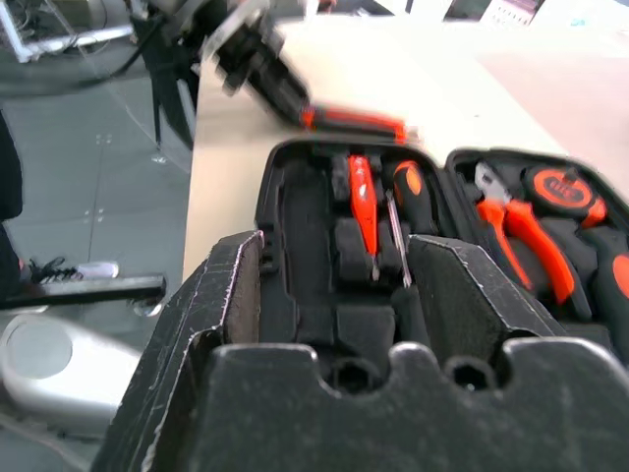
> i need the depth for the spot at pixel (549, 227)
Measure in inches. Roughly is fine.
Maybe 11 in.
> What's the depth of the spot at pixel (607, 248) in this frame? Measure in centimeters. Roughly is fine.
The spot at pixel (607, 248) sits about 27 cm away.
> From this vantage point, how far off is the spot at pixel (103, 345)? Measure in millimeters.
389 mm from the camera.
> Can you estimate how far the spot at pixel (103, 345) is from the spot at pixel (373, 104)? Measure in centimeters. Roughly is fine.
Straight line: 38 cm.
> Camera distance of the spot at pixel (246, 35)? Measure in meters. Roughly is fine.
Roughly 0.32 m from the viewpoint.
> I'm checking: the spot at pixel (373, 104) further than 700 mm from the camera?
no
